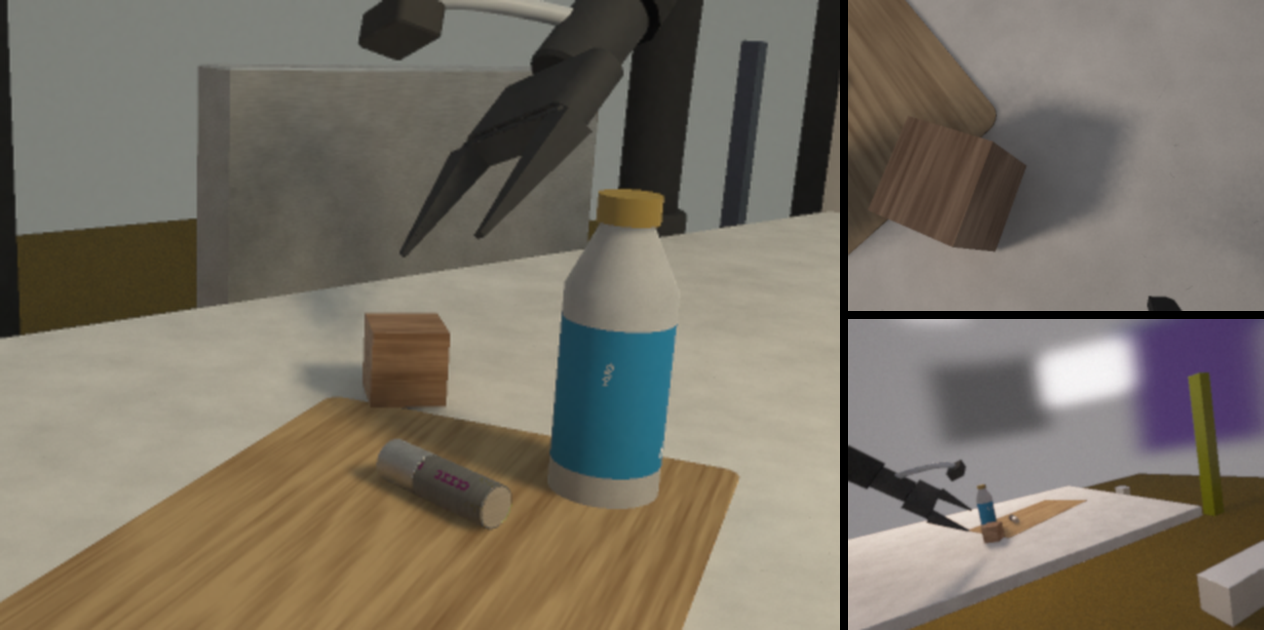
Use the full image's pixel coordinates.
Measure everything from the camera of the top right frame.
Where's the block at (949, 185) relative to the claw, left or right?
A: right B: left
B: left
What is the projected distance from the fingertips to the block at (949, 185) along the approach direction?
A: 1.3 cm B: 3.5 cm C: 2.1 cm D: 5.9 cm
D: 5.9 cm
